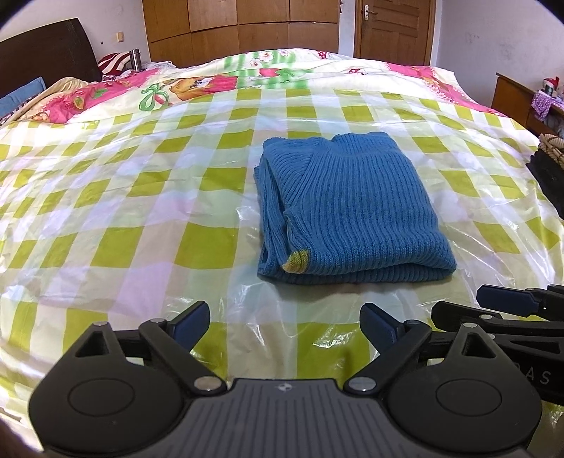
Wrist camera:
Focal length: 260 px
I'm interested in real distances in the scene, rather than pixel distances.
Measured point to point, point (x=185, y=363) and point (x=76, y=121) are 0.823 m apart.
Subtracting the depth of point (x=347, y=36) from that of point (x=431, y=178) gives -1.726 m.
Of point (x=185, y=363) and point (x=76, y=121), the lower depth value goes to point (x=185, y=363).
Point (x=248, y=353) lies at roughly 0.176 m from the camera.
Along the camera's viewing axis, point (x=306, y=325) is 0.189 m out.
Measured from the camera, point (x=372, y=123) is 0.450 m away.
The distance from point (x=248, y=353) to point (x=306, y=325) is 0.048 m.
